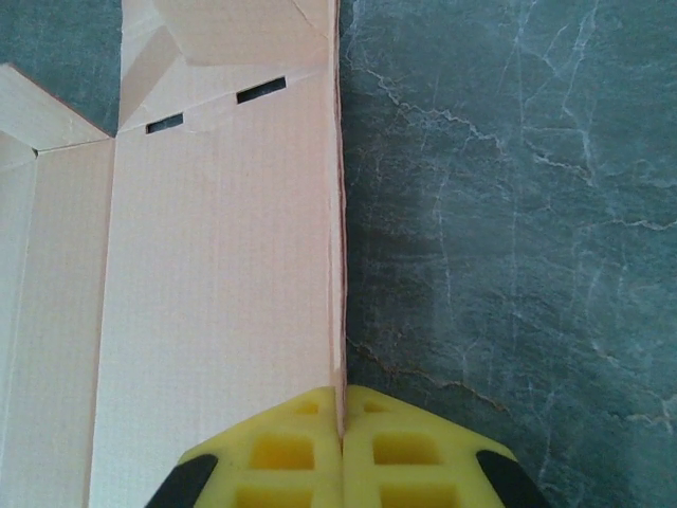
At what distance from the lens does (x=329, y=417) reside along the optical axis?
7.6cm

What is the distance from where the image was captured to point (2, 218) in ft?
0.570

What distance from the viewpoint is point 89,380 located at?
0.143m

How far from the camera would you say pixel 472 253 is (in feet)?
0.363

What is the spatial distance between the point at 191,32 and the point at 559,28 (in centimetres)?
11.3

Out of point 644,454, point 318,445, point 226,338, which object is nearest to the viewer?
point 318,445

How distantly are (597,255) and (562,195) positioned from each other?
17mm

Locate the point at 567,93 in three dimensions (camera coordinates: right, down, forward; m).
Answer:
(0.059, -0.041, 0.108)

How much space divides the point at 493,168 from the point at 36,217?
0.573ft

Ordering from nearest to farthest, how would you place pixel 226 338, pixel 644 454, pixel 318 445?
pixel 318 445
pixel 644 454
pixel 226 338

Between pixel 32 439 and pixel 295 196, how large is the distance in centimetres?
13.0

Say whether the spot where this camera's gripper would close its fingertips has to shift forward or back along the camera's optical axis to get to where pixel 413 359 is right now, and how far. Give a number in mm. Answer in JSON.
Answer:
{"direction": "forward", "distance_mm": 18}

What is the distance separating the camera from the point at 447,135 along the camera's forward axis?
0.388 feet

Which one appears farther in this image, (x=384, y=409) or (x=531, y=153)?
(x=531, y=153)

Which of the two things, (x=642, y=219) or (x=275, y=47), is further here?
(x=275, y=47)

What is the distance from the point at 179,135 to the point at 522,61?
115mm

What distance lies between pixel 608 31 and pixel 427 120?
5.0 cm

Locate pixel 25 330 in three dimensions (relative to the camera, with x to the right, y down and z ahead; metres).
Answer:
(-0.121, 0.031, 0.157)

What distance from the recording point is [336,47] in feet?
0.438

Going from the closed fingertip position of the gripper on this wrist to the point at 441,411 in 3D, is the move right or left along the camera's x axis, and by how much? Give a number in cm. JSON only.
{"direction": "right", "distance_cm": 2.5}

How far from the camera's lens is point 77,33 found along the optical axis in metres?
0.191

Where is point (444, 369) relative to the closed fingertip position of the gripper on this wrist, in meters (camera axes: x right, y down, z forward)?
(0.026, -0.004, 0.015)

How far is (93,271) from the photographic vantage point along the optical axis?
0.495 ft

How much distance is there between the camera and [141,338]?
138mm

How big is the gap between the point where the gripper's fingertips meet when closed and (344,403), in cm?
1.4

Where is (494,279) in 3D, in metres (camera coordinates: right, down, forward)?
(0.039, 0.008, 0.107)

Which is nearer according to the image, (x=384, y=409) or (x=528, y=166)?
(x=384, y=409)
